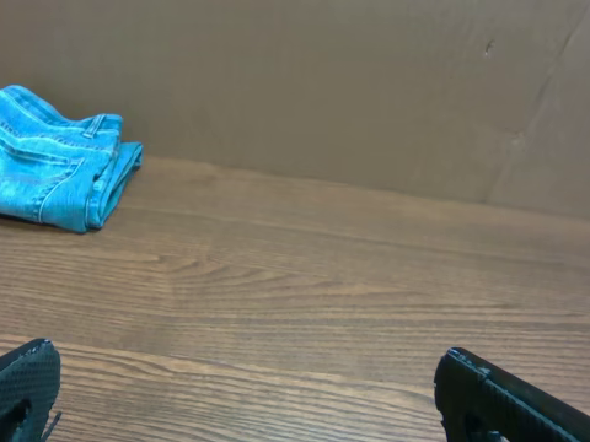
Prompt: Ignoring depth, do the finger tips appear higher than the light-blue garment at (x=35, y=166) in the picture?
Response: no

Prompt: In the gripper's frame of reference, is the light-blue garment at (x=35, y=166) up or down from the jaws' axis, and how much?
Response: 0.068 m down

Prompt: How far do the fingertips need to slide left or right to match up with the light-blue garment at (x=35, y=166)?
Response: 0.242 m to the left

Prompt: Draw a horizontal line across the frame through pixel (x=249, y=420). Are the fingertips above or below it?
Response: above

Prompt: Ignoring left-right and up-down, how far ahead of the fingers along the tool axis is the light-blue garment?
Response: 0.354 m

